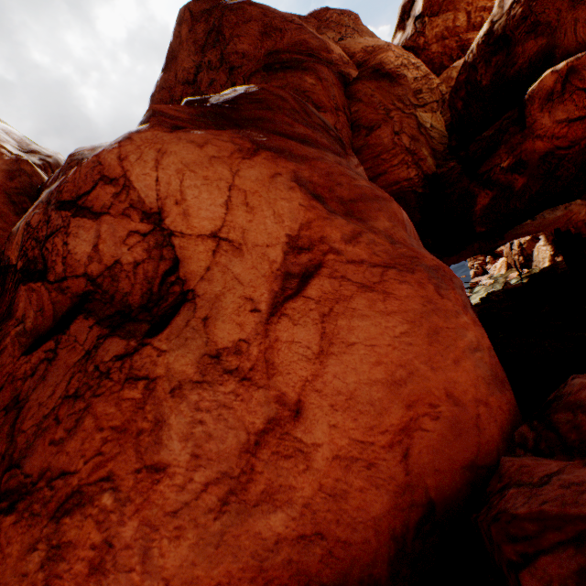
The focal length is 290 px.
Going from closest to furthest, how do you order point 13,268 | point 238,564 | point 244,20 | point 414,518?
1. point 238,564
2. point 414,518
3. point 13,268
4. point 244,20

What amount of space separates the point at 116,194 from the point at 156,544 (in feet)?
26.0

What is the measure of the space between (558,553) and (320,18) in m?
40.8

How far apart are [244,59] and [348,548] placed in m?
26.2

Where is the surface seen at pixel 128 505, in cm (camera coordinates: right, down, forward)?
(-280, 362, 499)

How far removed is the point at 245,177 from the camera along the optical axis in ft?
26.9

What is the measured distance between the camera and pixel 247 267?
741cm

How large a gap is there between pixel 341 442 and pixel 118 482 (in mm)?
4124

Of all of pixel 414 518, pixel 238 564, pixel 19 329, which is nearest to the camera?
pixel 238 564

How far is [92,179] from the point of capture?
327 inches

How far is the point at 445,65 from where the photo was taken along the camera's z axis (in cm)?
2942

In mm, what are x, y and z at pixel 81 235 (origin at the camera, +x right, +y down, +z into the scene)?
(-5729, -1553, 7953)

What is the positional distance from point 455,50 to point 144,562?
40.6 m

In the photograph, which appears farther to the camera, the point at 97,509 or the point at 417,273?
the point at 417,273

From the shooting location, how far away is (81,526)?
4.85m

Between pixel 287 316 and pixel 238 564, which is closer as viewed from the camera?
pixel 238 564

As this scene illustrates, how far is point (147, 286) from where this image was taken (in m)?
7.53

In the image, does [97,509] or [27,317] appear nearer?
[97,509]

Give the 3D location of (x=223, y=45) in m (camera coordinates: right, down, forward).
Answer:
(-5.21, -18.65, 22.06)

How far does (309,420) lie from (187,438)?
7.73 ft

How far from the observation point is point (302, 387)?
607 cm

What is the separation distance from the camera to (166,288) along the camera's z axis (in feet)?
24.6

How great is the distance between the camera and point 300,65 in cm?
1911
